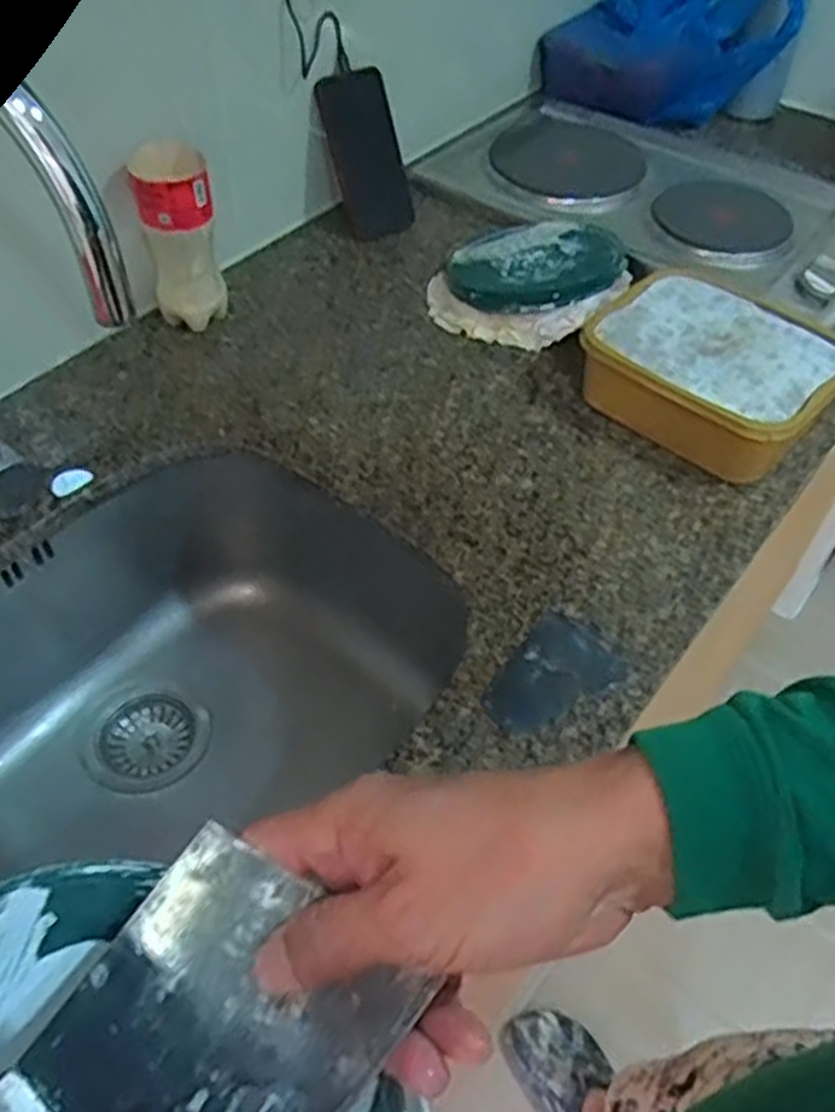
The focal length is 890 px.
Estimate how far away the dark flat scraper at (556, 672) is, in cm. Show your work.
Endpoints: (502, 728), (598, 633)
Actual span ≈ 9.3 cm
Apparent span = √((598 - 502)² + (728 - 633)²) = 135 px
Depth = focal length × actual span / apparent span = 890 × 9.3 / 135 = 61.3 cm
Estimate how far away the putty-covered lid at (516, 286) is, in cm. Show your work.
Endpoints: (432, 321), (622, 245)
Actual span ≈ 20.3 cm
Apparent span = √((622 - 432)² + (321 - 245)²) = 205 px
Depth = focal length × actual span / apparent span = 890 × 20.3 / 205 = 88.1 cm
